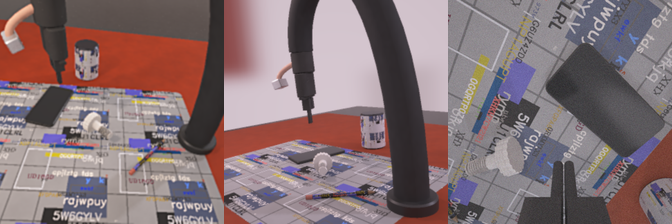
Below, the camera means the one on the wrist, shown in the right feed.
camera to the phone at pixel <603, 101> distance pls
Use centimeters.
I'd estimate 20.6 centimeters.
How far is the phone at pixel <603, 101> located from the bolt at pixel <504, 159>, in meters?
roughly 0.142 meters
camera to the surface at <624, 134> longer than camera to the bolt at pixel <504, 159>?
yes
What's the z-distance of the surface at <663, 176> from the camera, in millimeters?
Around 254 millimeters.
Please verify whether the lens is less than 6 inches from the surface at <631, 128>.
no
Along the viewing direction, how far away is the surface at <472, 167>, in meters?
Approximately 0.210 meters.
